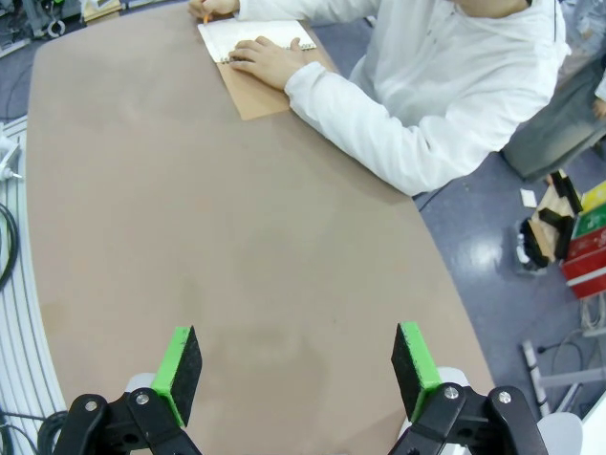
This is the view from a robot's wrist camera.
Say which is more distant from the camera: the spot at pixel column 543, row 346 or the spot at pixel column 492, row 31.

the spot at pixel column 543, row 346

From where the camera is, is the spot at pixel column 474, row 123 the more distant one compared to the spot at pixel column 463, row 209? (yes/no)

no

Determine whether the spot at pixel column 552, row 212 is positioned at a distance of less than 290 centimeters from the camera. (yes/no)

yes

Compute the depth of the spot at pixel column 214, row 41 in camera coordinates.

59.2 centimeters

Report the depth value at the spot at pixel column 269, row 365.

41.8 centimeters

